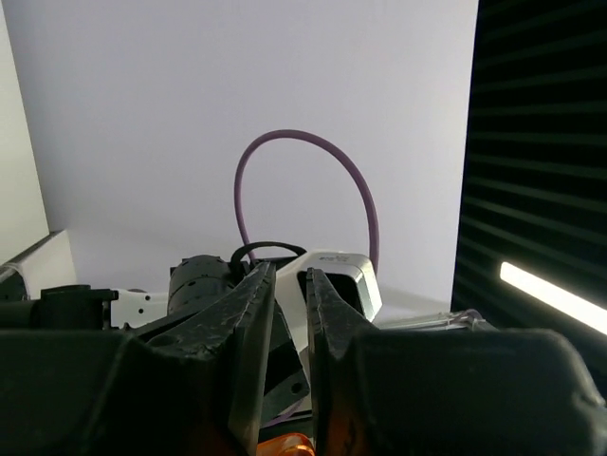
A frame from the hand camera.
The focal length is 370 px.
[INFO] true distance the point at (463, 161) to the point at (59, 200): 0.855 meters
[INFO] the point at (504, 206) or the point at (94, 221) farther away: the point at (504, 206)
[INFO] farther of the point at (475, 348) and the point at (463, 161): the point at (463, 161)
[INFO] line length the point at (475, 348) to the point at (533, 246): 2.187 meters
